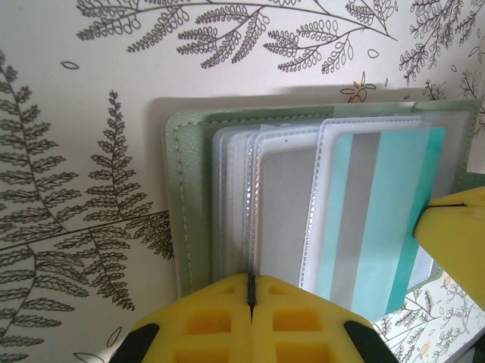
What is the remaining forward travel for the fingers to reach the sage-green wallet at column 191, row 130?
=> 0.4 inches
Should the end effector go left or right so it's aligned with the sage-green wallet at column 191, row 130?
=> Left
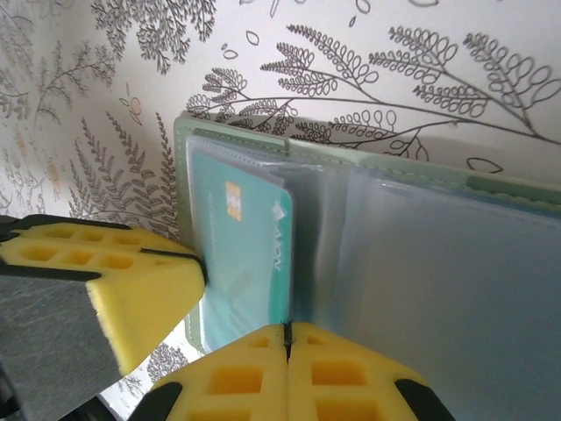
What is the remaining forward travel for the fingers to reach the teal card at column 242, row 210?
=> 0.9 inches
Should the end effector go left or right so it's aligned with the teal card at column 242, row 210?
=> Left
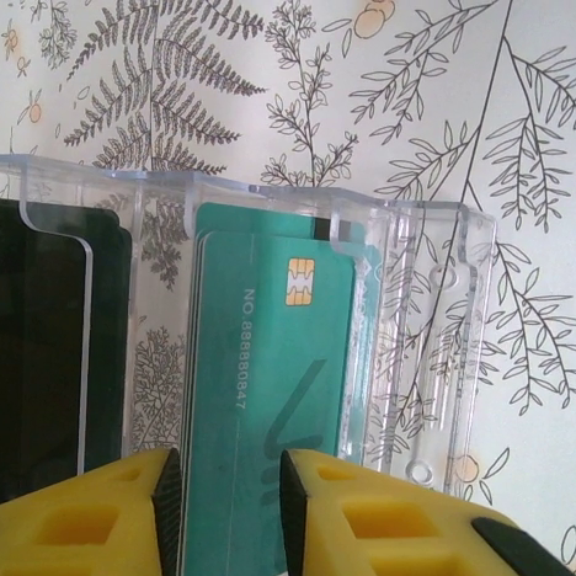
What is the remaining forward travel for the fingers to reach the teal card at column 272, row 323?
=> 1.0 inches
